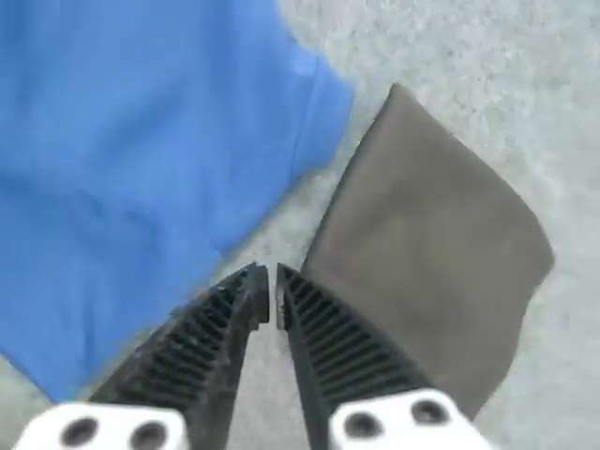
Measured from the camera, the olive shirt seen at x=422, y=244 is 280 millimeters away.
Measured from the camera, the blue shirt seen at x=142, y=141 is 207 millimeters away.
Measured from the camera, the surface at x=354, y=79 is 255 millimeters away.
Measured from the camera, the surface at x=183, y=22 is 210 millimeters away.
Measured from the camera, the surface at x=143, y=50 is 204 millimeters away.
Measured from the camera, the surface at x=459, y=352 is 294 millimeters away.
